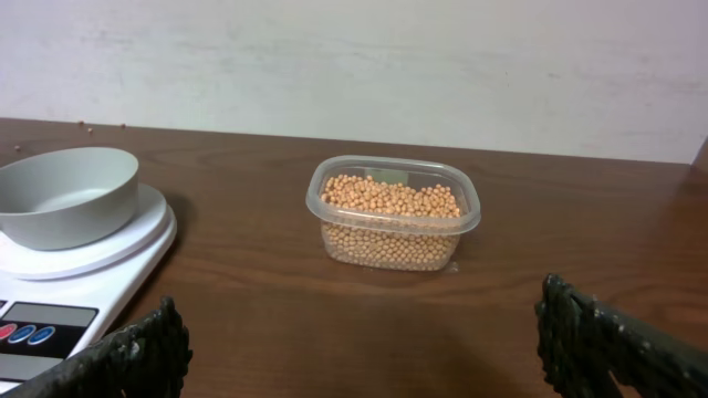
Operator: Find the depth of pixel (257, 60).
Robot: 55.6 centimetres.
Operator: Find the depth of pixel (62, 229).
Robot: 27.9 centimetres.
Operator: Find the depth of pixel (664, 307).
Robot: 32.6 centimetres.
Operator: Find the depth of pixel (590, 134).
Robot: 58.4 centimetres.
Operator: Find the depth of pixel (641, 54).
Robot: 51.9 centimetres.
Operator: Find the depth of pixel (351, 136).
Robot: 61.1 centimetres.
